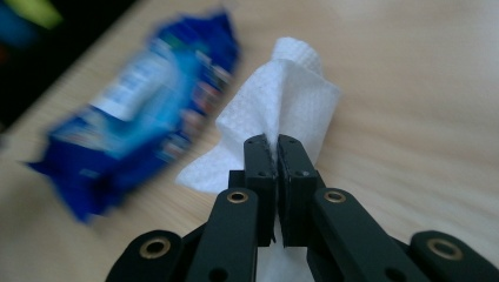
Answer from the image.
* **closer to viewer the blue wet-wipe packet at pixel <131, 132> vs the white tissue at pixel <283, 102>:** white tissue
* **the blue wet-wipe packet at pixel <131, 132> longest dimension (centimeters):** 17.9
